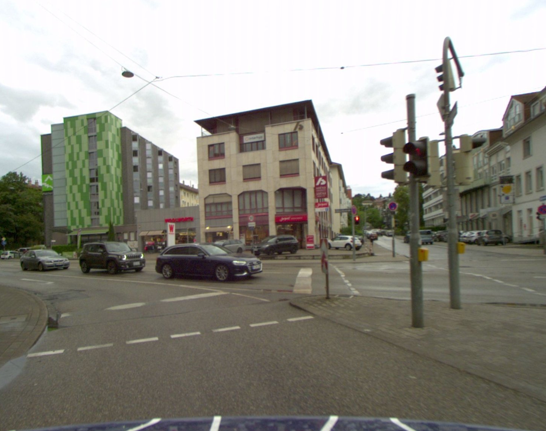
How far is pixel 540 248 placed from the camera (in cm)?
2975

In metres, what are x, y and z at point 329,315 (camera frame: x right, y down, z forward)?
(1.05, 2.03, 7.06)

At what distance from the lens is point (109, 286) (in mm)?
12510

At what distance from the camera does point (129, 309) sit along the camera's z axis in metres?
8.17

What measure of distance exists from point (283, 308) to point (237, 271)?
404 centimetres

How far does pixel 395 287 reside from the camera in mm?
11023

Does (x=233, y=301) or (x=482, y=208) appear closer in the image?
(x=233, y=301)

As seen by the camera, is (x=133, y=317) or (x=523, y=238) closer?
(x=133, y=317)

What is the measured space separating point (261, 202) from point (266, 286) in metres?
28.9

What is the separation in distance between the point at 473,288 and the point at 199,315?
309 inches

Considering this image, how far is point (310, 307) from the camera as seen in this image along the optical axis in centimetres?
769

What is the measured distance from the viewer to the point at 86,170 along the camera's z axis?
51329 millimetres

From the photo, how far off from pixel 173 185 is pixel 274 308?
2689 inches

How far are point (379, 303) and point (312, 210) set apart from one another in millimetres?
29816

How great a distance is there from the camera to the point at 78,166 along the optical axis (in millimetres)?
51543

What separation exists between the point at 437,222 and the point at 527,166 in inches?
1894

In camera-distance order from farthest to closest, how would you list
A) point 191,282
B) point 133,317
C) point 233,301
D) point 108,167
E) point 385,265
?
point 108,167 → point 385,265 → point 191,282 → point 233,301 → point 133,317

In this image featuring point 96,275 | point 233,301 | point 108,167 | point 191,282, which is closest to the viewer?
point 233,301

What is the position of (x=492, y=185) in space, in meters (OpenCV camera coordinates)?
(27.22, -3.59, 49.75)

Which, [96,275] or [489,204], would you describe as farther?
[489,204]

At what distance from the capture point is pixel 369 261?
2332cm

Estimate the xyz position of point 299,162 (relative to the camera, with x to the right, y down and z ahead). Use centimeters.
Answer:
(242, -564, 3910)

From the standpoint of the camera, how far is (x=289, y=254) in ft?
99.9
